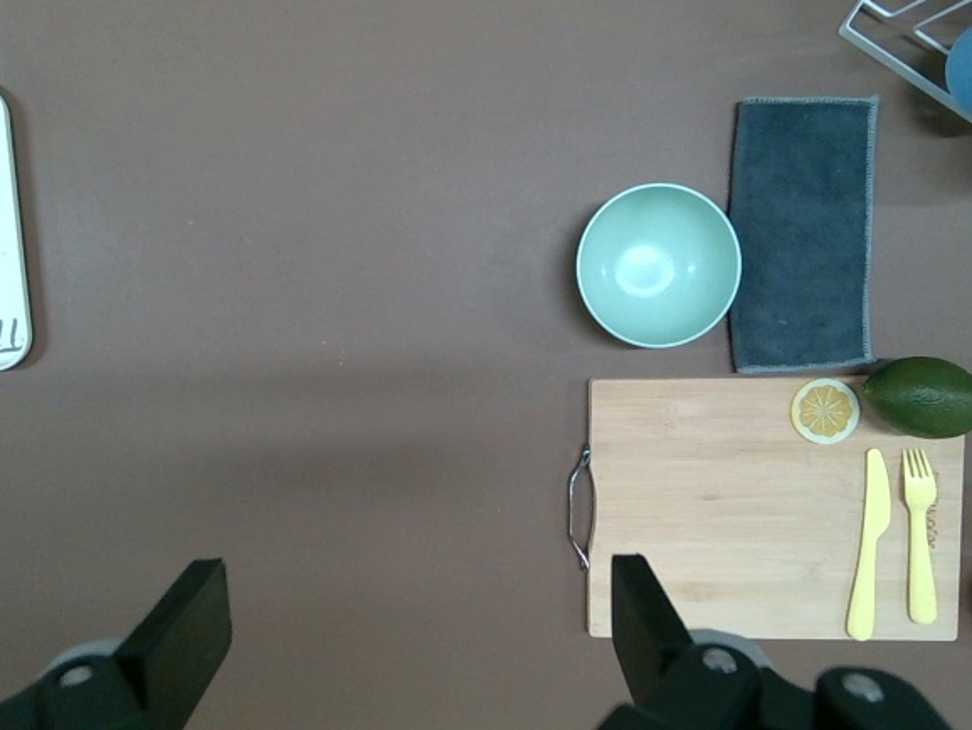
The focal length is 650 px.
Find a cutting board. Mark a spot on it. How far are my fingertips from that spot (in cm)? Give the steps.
Where the fingertips would meet: pixel (421, 565), depth ~ 16.4 cm
Cutting board: pixel (742, 512), depth ~ 57.9 cm
Forward = object depth - fingertip depth = 57.9 - 16.4 = 41.5 cm
Right of the fingertips ~ 25.9 cm
Down from the fingertips ~ 10.4 cm
Straight-line distance = sqrt(forward**2 + right**2 + down**2) = sqrt(41.5**2 + 25.9**2 + 10.4**2) = 50.0 cm
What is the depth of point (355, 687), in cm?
60.9
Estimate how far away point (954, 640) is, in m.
0.582
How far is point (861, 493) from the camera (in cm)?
57.6
